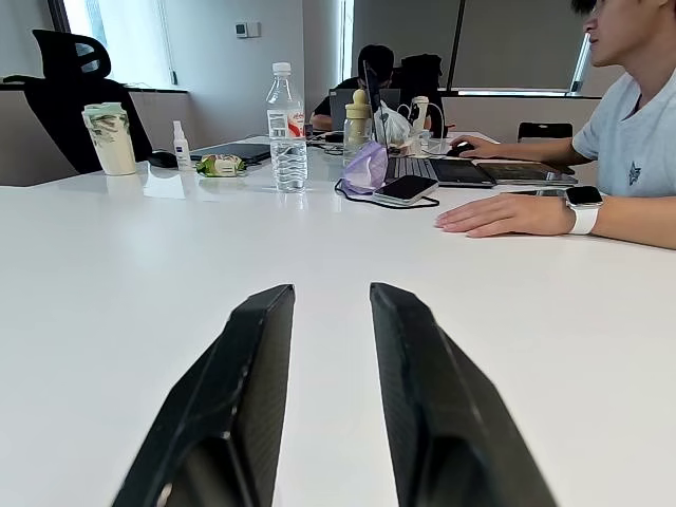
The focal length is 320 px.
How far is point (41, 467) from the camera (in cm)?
15.8
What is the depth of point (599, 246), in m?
0.414
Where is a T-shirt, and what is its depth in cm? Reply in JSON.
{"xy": [632, 147], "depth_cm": 57.6}
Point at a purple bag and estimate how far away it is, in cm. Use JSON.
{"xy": [364, 173], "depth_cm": 59.5}
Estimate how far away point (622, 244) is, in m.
0.418
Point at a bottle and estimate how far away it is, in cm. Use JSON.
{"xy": [285, 106], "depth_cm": 54.8}
